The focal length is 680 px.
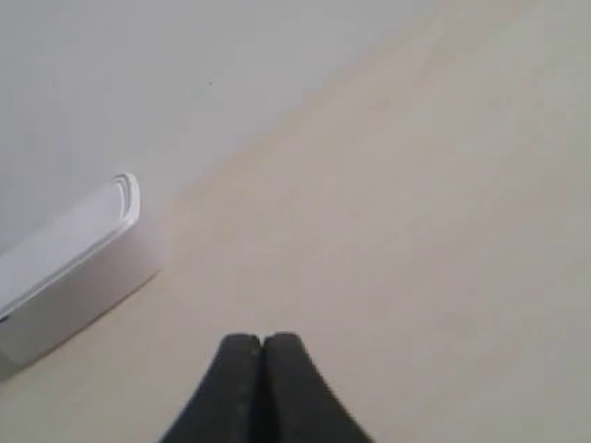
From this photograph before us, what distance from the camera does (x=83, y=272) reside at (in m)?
0.59

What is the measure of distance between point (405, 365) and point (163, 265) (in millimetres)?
299

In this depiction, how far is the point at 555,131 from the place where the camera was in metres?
0.45

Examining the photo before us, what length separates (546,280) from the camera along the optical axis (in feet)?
1.20

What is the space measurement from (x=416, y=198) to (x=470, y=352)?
14.8 centimetres

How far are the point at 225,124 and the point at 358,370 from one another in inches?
14.78

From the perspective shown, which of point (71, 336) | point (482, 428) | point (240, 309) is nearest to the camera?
point (482, 428)

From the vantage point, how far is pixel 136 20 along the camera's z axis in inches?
24.42

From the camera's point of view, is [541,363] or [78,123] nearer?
[541,363]

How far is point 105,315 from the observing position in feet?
1.98

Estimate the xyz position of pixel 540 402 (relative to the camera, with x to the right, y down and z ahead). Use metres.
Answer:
(0.108, 0.080, 0.315)

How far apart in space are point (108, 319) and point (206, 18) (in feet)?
0.97

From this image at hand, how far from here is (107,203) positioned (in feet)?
2.07

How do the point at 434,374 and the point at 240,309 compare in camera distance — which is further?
the point at 240,309

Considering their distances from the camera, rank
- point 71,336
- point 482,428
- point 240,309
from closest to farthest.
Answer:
point 482,428 < point 240,309 < point 71,336

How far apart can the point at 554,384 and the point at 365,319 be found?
4.78 inches

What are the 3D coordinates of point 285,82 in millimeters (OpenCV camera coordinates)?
(-11, -143, 695)

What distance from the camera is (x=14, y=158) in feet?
2.12

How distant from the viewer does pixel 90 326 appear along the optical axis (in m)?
0.60

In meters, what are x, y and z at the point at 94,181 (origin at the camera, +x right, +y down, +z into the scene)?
(-0.204, -0.041, 0.682)

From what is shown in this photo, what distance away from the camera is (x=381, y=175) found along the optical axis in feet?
1.71

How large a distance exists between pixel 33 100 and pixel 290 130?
24.8cm

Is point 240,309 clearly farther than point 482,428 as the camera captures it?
Yes
